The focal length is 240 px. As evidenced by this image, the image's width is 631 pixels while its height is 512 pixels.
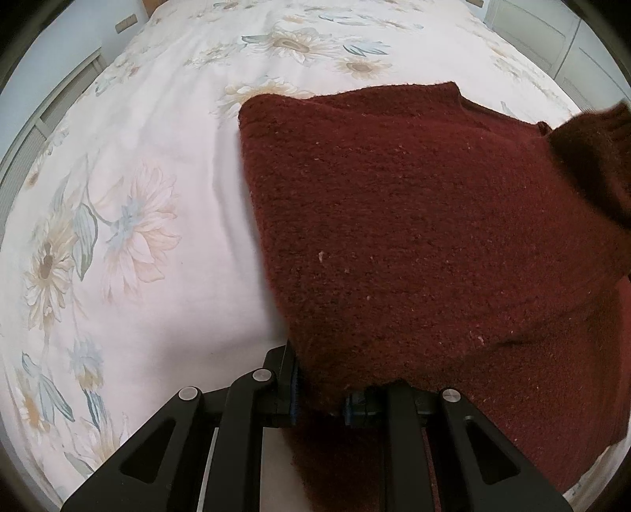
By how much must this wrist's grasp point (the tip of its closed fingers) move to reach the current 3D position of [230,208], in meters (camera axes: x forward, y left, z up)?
(0.002, 0.051, 0.069)

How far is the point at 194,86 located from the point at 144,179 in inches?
5.57

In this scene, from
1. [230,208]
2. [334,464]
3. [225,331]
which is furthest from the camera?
[230,208]

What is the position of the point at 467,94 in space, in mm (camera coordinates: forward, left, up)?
(181, -170, 195)

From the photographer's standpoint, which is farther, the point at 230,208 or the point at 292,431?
the point at 230,208

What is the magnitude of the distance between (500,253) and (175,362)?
0.619 feet

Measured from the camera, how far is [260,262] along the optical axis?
0.407 feet

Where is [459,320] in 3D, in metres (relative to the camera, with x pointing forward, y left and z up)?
(0.095, -0.065, -0.025)

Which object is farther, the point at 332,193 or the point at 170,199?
the point at 170,199

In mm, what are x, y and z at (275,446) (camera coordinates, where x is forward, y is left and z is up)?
(91, 20, -86)

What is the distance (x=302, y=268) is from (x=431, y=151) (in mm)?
111

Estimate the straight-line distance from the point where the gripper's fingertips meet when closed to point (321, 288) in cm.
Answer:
4.2

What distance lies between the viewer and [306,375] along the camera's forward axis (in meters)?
0.087

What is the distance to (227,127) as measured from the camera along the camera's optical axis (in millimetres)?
156

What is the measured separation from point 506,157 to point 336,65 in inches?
7.56

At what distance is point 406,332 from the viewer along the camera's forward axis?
0.299ft

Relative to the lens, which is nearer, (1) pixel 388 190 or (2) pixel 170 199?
(1) pixel 388 190

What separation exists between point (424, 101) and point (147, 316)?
251mm

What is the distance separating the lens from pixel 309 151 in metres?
0.118

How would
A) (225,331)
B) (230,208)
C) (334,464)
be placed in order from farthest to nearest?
(230,208) → (225,331) → (334,464)

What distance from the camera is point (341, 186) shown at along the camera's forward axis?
115 millimetres

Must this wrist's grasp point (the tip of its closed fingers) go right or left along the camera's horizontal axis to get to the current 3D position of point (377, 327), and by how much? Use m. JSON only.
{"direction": "right", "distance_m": 0.024}

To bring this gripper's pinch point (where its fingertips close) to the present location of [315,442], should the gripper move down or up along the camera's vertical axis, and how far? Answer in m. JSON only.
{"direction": "down", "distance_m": 0.044}

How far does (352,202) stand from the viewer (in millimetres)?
112

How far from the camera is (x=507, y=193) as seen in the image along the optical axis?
0.122 m

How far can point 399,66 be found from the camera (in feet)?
0.639

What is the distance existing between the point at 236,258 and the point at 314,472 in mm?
118
